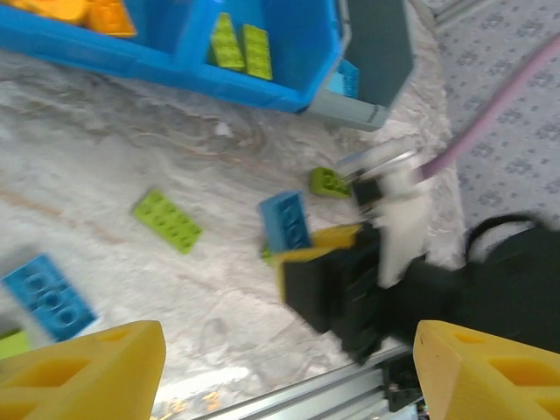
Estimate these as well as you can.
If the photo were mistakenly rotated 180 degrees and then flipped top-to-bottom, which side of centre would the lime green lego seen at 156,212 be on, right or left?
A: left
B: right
B

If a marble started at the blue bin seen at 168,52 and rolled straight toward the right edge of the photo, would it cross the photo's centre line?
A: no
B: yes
B

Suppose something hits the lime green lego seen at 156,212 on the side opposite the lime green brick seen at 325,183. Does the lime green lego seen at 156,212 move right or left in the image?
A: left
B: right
B

